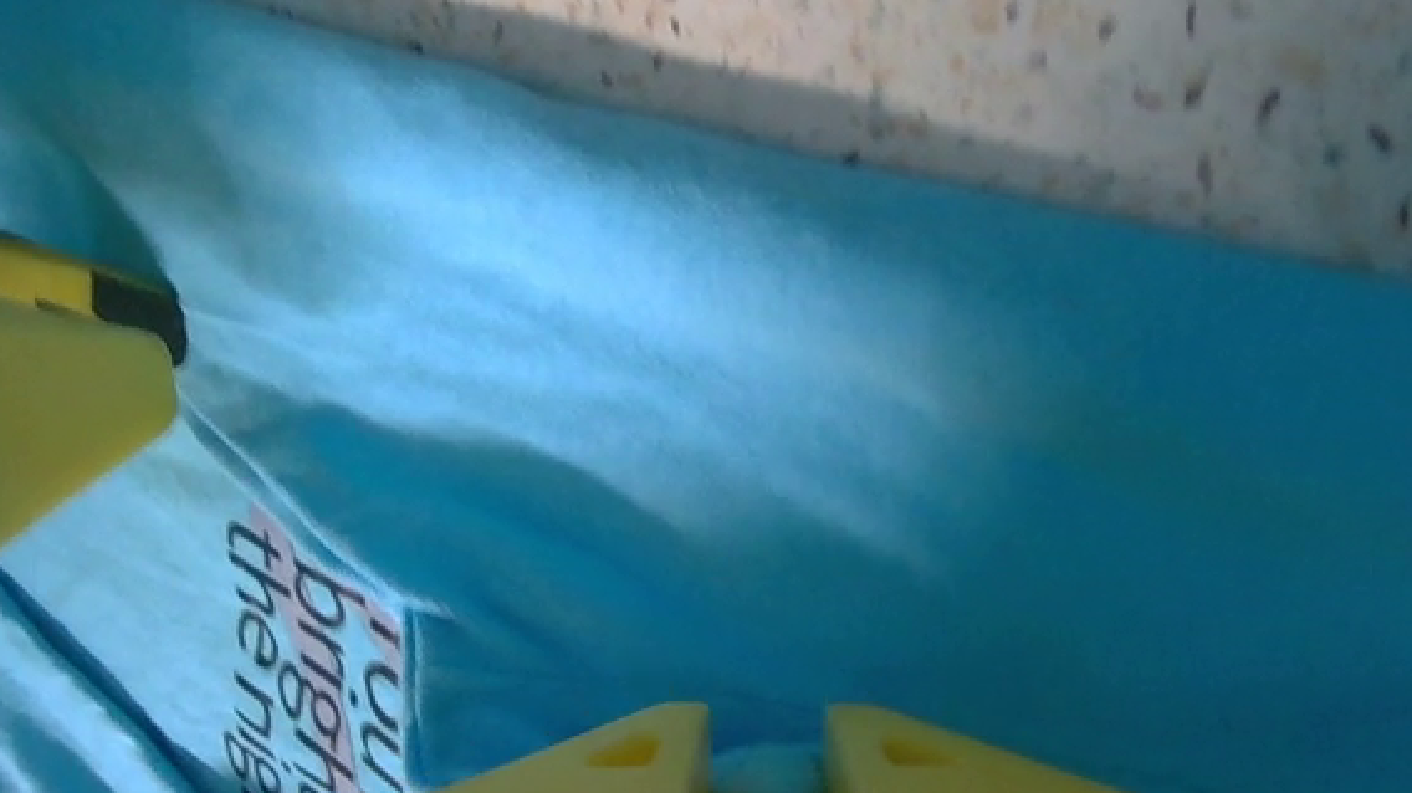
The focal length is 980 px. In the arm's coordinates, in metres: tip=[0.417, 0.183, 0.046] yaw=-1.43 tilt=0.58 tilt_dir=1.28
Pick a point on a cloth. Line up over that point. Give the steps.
Cloth: pixel (590, 416)
Spot straight below the gripper: (766, 749)
Gap right in the image ≈ -0.045 m
Gap up in the image ≈ 0.020 m
Image right, in the arm's axes = (cos(yaw), sin(yaw)) = (cos(-1.43), sin(-1.43)) = (0.140, -0.990)
Image up, in the arm's axes = (-sin(yaw), cos(yaw)) = (0.990, 0.140)
Move = gap right × image right + gap up × image up = -0.045 × (0.140, -0.990) + 0.020 × (0.990, 0.140) = (0.014, 0.047) m
Goal = tip + move = (0.417, 0.183) + (0.014, 0.047) = (0.431, 0.230) m
Distance to move = √(0.014² + 0.047²) = 0.049 m
Lined up before moving (within 0.02 m)? 0.049 ≥ 0.02, so no
